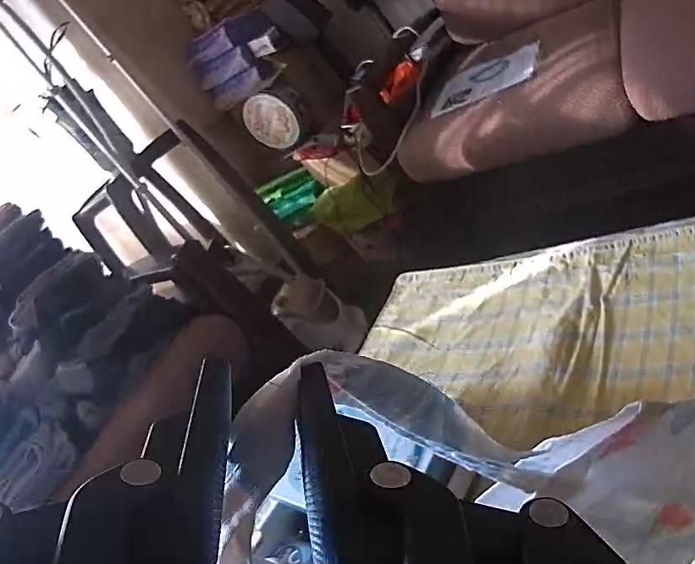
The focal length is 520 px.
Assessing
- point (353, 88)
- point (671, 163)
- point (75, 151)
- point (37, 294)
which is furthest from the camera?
point (75, 151)

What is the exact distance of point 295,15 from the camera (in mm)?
1701

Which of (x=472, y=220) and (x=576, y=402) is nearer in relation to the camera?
(x=576, y=402)

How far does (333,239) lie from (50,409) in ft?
3.822

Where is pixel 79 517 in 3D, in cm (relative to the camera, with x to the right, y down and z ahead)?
(-3.7, 3.5, 6.3)

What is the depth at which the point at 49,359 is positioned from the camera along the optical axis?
41.90 inches

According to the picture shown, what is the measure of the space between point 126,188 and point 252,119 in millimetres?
757

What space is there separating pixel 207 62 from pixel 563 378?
6.130 feet

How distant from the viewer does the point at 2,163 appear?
55.88 inches

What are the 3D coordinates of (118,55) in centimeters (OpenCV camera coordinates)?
(-62.2, -63.2, 124.8)

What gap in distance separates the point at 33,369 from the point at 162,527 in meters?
1.217

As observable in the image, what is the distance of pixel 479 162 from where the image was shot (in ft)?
3.792

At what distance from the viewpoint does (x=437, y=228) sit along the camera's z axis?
4.940ft

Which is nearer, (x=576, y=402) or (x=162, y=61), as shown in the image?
(x=576, y=402)

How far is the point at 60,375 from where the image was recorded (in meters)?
1.030

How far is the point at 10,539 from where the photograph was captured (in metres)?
0.059

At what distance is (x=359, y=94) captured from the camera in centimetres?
126.9

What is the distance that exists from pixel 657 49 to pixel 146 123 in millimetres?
1667

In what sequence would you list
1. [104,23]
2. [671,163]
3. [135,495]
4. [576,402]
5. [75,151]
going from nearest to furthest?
1. [135,495]
2. [576,402]
3. [671,163]
4. [75,151]
5. [104,23]

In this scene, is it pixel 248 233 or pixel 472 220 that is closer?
pixel 472 220

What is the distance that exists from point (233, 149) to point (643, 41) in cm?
158.2

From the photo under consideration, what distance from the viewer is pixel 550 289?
616mm

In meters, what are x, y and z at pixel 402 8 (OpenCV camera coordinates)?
(0.237, -1.001, 1.736)
